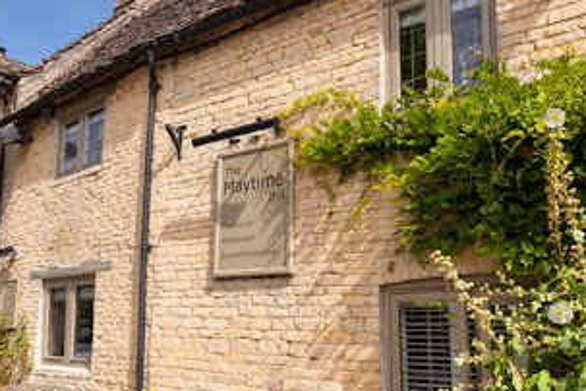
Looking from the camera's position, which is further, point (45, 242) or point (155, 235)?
point (45, 242)

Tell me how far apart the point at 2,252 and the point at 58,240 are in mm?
1904

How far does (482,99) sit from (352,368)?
270cm

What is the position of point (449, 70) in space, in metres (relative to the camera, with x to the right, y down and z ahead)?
(1.52, -1.19, 5.46)

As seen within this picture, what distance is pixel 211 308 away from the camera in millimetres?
6486

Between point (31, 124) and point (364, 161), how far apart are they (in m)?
7.56

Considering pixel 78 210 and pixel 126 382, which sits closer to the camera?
pixel 126 382

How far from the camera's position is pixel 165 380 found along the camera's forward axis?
6755 mm

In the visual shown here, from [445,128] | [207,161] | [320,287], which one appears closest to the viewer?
[445,128]

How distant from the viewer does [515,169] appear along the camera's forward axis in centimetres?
450

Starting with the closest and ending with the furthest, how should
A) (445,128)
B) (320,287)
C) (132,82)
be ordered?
1. (445,128)
2. (320,287)
3. (132,82)

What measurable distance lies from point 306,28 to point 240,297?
3.17 m

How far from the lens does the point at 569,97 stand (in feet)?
13.6

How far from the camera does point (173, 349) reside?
678 centimetres

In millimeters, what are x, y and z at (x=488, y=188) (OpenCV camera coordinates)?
(1592, -41, 4514)

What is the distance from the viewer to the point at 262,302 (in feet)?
19.7

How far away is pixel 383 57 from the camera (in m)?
5.82

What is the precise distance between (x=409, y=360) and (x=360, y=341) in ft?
1.59

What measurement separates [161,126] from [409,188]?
4.14m

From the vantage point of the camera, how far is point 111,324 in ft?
25.1

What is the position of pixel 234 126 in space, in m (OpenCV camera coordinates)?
(-0.71, -0.82, 6.81)

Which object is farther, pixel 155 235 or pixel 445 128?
pixel 155 235

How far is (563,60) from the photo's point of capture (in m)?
4.34
